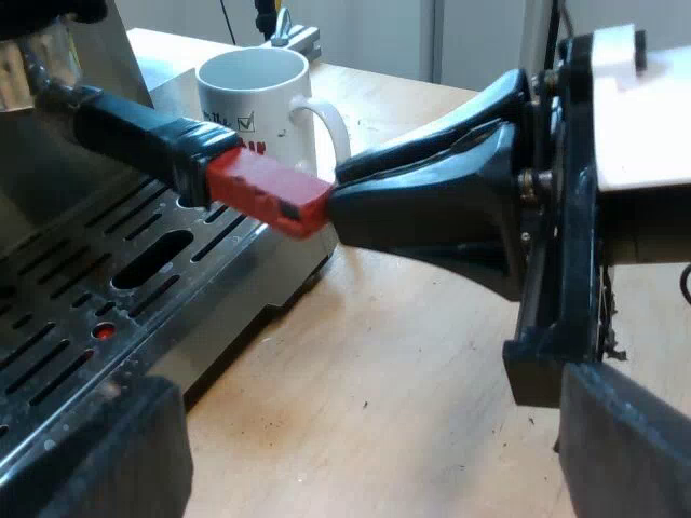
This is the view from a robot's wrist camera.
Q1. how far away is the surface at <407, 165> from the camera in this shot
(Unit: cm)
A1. 21.7 cm

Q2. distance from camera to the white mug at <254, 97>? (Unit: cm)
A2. 44.0 cm

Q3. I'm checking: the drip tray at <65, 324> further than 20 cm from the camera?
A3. yes

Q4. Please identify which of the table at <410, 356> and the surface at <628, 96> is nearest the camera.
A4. the surface at <628, 96>

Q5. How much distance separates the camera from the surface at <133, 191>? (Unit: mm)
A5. 414 mm

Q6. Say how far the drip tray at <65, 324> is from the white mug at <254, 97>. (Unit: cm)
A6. 19.9 cm

